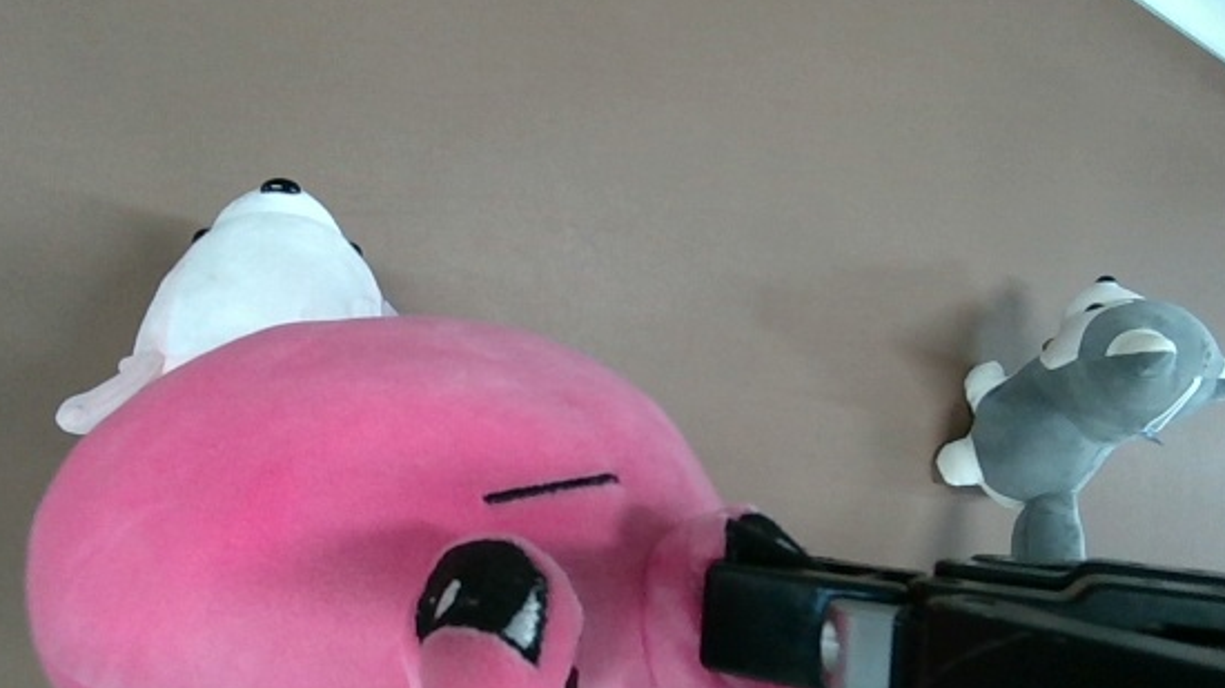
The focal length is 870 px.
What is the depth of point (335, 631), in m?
0.168
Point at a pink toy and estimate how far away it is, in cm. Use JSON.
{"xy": [353, 537], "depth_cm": 17.2}
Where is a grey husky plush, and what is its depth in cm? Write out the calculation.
Position in the image: (1130, 364)
Edge pixels: (992, 497), (1183, 310)
Span in the image = √((1183 - 992)² + (497 - 310)²) = 267 px
Real span ≈ 19.2 cm
Distance = focal length · real span / span in the image = 870 · 19.2 / 267 = 62.6 cm
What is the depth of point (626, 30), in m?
0.556
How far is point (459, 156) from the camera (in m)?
0.521
